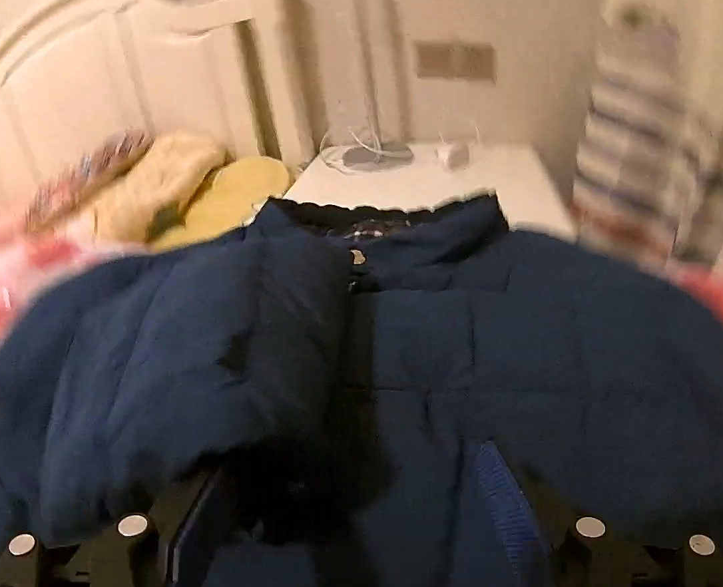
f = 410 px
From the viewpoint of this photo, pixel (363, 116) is 90.1 cm away.
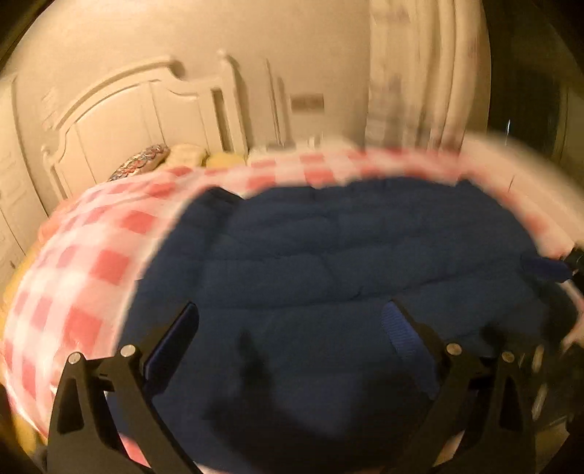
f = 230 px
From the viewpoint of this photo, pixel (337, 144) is 97.2 cm away.
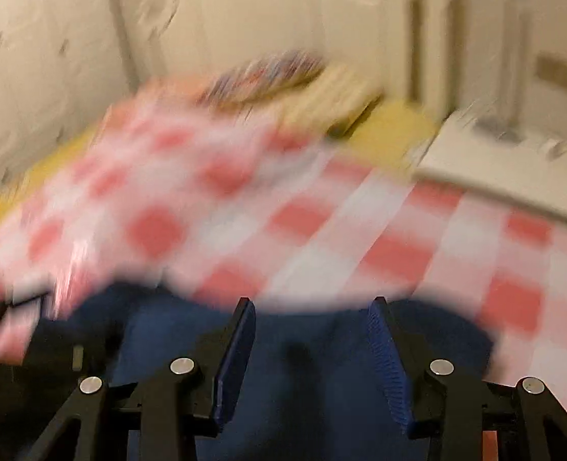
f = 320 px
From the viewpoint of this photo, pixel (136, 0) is 131.2 cm away.
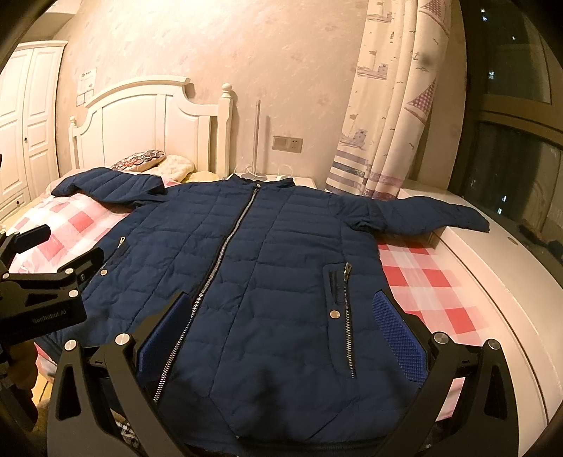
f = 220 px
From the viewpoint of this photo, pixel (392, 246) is 42.1 cm away.
